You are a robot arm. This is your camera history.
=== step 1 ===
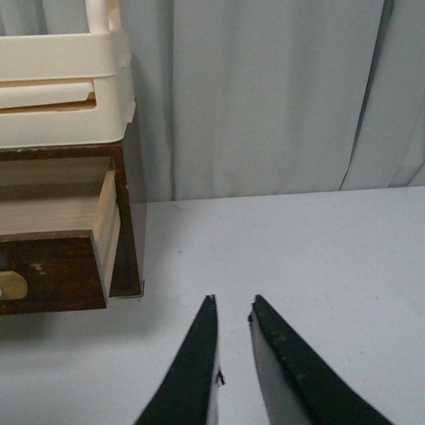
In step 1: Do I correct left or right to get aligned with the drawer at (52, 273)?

Left

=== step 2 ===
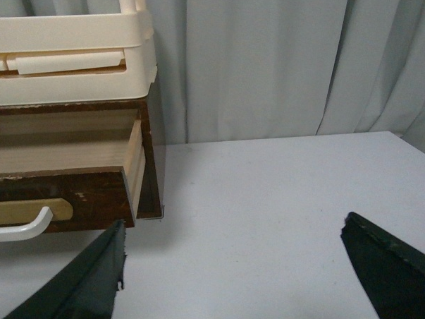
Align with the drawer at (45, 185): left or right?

Left

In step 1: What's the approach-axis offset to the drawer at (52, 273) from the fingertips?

About 15.1 cm

